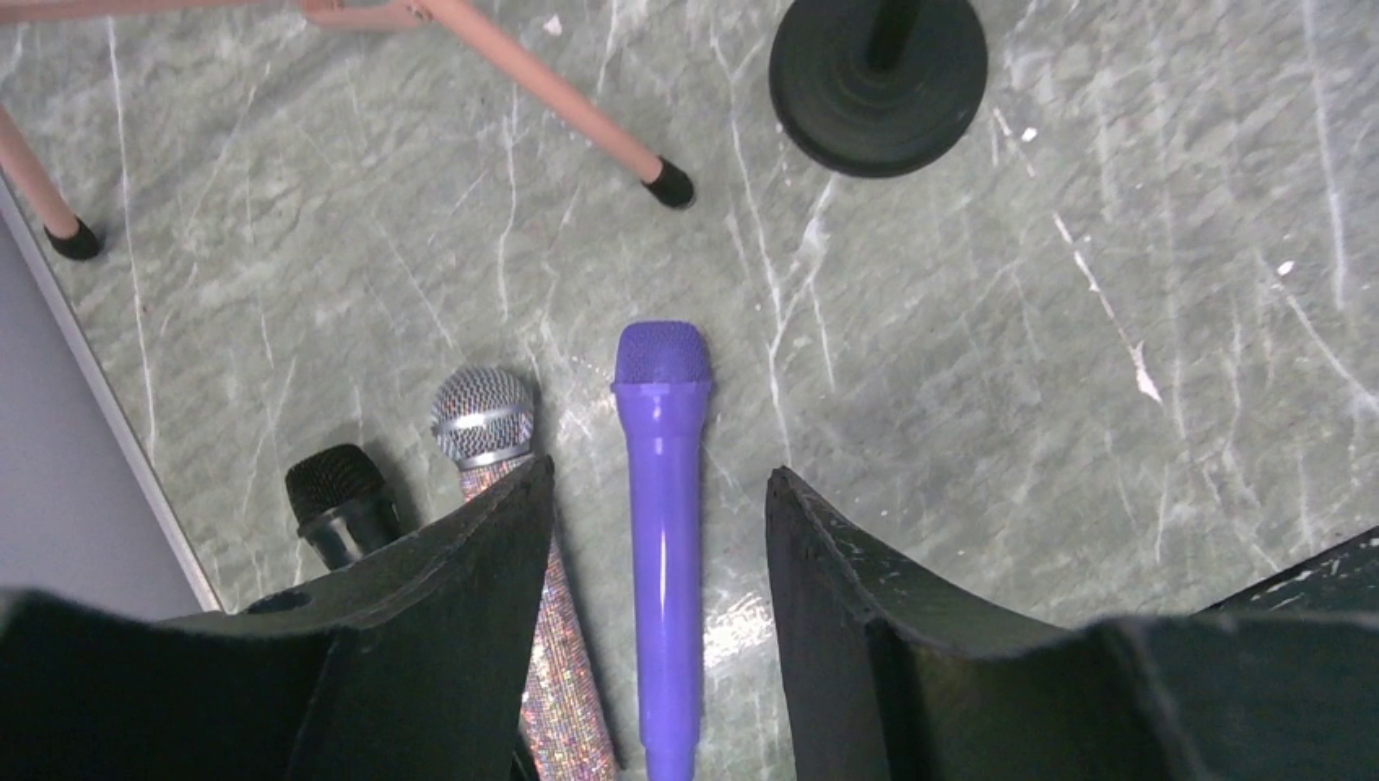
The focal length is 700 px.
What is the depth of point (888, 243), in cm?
36.6
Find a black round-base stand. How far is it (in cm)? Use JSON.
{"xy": [878, 61], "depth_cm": 33.9}
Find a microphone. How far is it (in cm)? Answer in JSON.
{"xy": [662, 381], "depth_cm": 32.9}
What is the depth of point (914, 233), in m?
0.365
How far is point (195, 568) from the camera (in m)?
0.409
